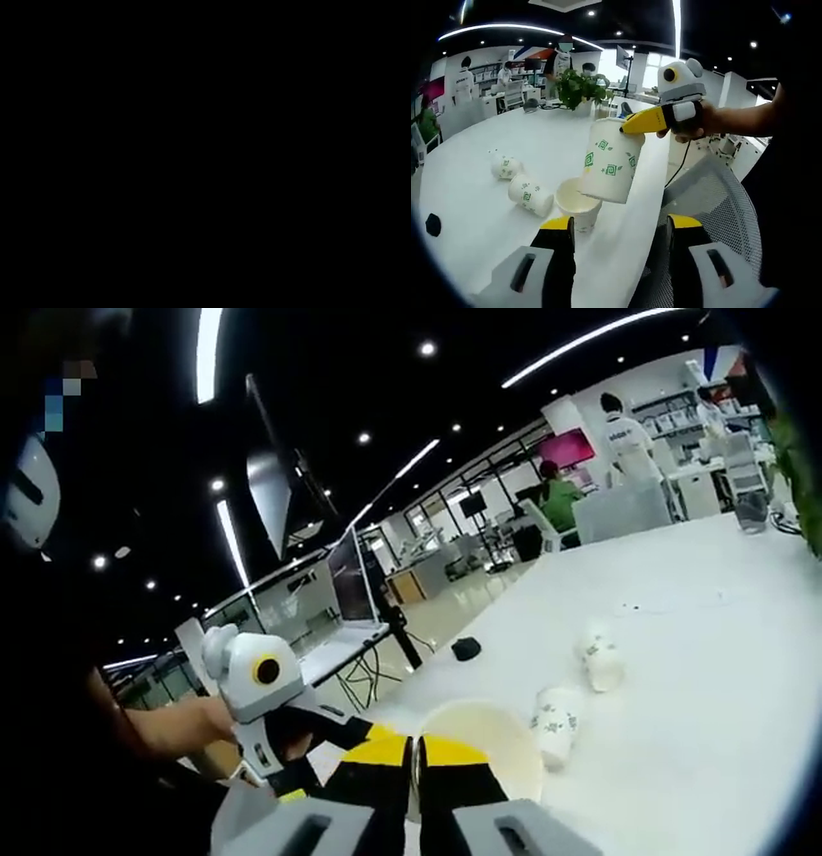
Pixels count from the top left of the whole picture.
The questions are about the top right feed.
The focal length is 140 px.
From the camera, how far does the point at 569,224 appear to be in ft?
0.292

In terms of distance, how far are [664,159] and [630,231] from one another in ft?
1.104

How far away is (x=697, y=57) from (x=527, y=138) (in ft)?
18.805

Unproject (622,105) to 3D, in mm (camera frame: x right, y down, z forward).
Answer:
(18, -300, 817)

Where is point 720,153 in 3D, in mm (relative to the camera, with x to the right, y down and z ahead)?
(2460, 9, 2662)

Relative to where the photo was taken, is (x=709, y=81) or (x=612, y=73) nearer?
(x=709, y=81)

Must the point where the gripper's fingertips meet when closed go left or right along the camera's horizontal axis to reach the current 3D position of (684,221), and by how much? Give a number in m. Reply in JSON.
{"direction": "right", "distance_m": 0.052}

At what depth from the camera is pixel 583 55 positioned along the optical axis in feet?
16.553

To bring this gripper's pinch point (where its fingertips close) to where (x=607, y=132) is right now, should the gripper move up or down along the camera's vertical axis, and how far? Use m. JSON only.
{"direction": "up", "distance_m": 0.073}

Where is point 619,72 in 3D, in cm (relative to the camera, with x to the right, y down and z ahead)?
(1.2, -337.4, 492.9)

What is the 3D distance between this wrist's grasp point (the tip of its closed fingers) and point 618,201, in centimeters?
1.2

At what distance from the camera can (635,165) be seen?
150mm

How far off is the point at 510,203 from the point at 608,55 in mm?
6370

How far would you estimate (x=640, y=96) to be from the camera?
10.998 ft

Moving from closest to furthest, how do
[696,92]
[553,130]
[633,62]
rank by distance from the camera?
[696,92], [553,130], [633,62]

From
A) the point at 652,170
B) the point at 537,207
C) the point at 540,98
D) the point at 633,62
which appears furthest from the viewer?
the point at 633,62

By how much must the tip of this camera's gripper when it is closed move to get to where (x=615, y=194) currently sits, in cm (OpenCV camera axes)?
(-0.2, -0.8, 0.9)

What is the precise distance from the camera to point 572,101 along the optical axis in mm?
724

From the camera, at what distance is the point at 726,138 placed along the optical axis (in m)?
2.265

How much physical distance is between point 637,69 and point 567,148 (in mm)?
5668

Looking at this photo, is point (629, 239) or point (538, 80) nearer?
point (629, 239)

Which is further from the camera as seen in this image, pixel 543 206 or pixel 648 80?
pixel 648 80

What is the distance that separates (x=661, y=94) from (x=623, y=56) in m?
2.202

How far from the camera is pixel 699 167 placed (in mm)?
297

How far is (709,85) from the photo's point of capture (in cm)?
404.5

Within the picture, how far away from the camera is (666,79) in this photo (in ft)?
0.632

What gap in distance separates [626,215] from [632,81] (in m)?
5.741
